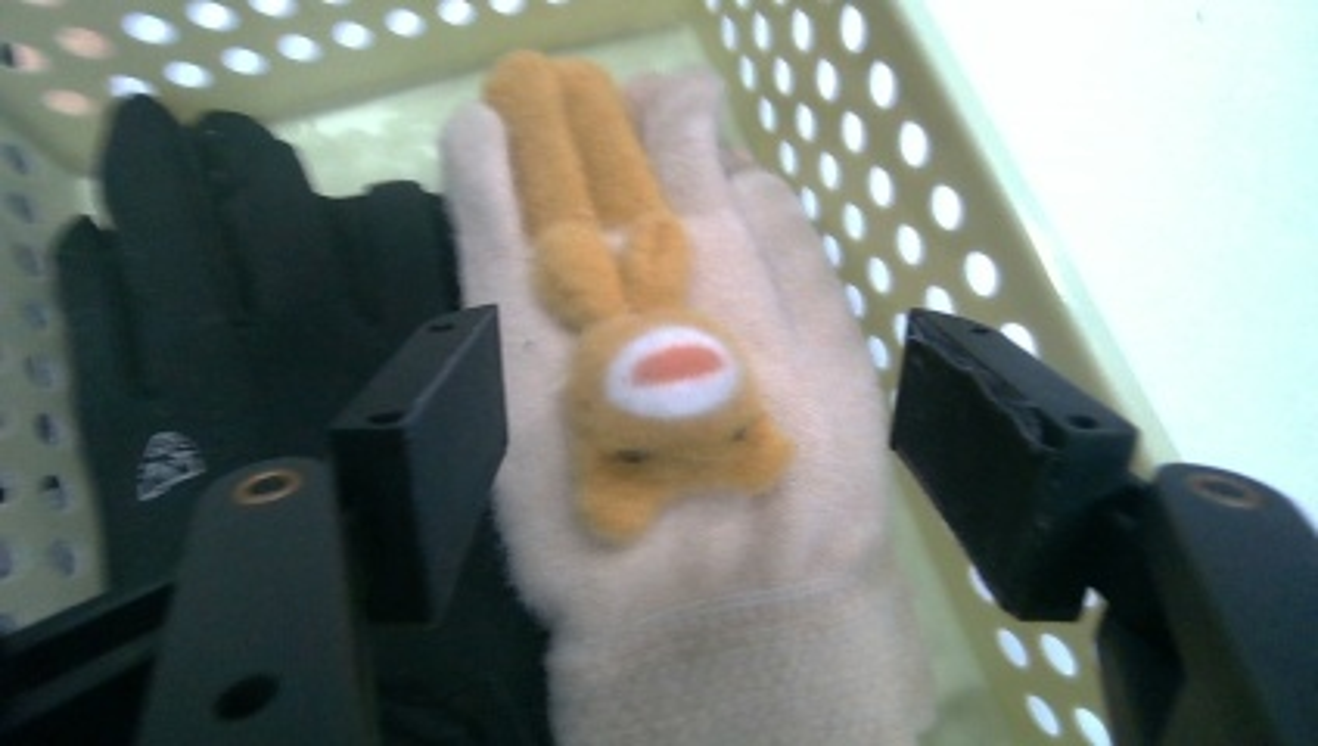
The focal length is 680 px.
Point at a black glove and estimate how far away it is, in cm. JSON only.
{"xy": [253, 287], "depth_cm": 15.6}
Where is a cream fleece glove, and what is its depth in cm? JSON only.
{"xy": [735, 629], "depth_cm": 13.4}
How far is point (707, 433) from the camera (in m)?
0.140
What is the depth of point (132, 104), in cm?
17.5
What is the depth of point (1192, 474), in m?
0.073
